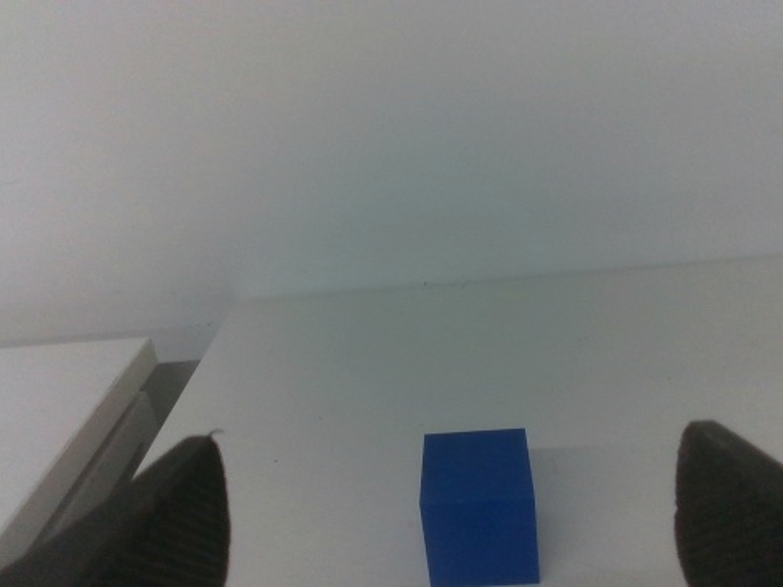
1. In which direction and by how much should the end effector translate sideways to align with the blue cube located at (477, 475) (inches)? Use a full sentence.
The left/right displacement of the blue cube located at (477, 475) relative to the tool tip is 0.7 in right.
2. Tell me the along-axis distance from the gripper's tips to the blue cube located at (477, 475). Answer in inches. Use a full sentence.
Looking down the gripper's axis, the fingertips are behind the blue cube located at (477, 475) by 6.8 in.
